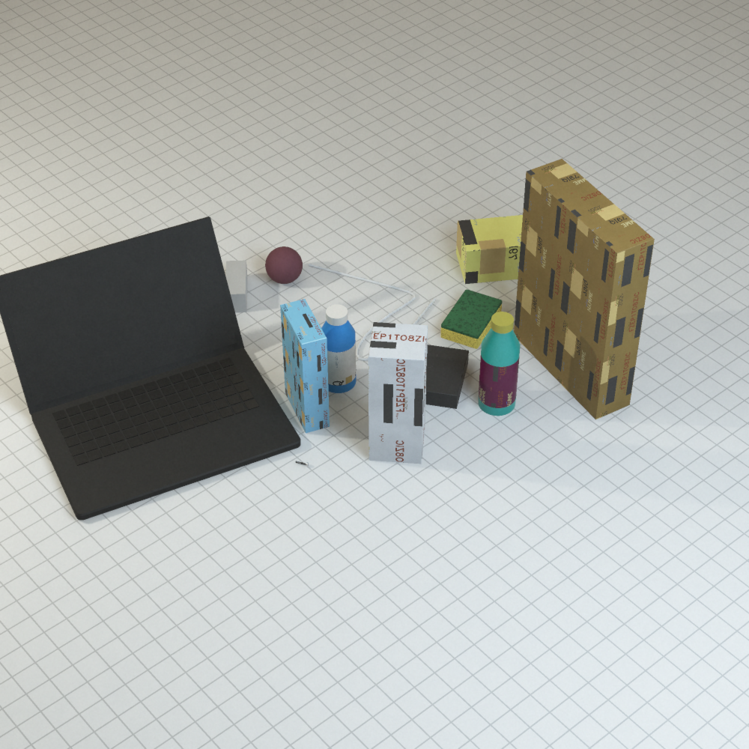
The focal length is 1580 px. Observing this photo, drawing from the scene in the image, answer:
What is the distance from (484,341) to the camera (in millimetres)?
2134

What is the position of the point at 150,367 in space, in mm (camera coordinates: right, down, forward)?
(-317, -10, 2238)

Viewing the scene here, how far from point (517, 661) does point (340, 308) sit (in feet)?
1.828

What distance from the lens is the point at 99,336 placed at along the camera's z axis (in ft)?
7.232

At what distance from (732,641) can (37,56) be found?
1.694m

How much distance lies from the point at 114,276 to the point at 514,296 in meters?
0.602

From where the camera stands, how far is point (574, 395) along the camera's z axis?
221.8 centimetres

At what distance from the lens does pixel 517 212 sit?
253.8cm

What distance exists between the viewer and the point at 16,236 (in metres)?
2.496

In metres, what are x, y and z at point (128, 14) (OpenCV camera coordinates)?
(-0.467, -0.682, 2.994)

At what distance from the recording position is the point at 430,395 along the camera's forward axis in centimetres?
219.9

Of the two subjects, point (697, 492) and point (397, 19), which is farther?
point (397, 19)

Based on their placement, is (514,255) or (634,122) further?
(634,122)

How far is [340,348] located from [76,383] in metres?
0.374

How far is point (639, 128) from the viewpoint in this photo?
2.711 meters

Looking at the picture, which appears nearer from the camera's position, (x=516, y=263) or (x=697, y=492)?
(x=697, y=492)

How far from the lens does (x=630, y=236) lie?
6.605ft
